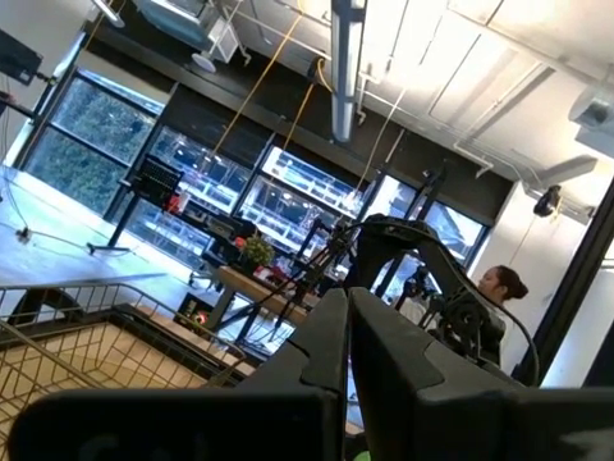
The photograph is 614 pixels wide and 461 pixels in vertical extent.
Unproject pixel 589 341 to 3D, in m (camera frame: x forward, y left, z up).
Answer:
(3.850, -2.660, -1.044)

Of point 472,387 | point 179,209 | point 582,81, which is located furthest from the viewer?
point 179,209

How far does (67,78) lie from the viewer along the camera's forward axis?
16.251ft

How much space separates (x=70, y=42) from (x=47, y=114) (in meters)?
0.888

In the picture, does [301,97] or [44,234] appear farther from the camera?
[301,97]

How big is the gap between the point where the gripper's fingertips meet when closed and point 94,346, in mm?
675

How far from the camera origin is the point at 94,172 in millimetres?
4867

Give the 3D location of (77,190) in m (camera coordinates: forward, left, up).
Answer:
(4.849, 2.699, 0.473)

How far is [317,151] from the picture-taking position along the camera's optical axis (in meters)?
4.921

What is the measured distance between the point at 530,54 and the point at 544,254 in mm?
2397

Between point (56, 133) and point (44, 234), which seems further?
point (56, 133)

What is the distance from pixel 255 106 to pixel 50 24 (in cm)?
227.6

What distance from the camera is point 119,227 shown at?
15.287ft

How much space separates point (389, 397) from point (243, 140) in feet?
16.504

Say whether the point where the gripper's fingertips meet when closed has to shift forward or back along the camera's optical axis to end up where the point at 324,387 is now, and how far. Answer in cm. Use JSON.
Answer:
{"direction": "back", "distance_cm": 5.1}

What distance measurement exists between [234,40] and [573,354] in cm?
485.2

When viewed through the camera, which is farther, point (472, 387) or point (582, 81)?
point (582, 81)

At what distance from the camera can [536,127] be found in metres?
3.833

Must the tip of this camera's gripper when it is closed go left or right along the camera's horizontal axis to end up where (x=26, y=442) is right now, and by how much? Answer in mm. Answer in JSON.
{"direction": "left", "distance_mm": 36}

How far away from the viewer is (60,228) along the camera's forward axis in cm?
424.9

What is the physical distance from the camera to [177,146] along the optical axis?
4.907 meters

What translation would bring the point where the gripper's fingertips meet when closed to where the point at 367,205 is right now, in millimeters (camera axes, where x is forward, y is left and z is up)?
(4775, -703, 313)

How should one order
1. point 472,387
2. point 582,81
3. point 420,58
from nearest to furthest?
point 472,387 < point 582,81 < point 420,58

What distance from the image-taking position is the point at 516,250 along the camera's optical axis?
14.855 ft

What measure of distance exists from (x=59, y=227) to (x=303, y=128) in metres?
2.850

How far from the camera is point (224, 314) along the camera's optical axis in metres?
2.128

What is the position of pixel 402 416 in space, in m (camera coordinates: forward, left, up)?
(0.064, -0.015, -0.029)
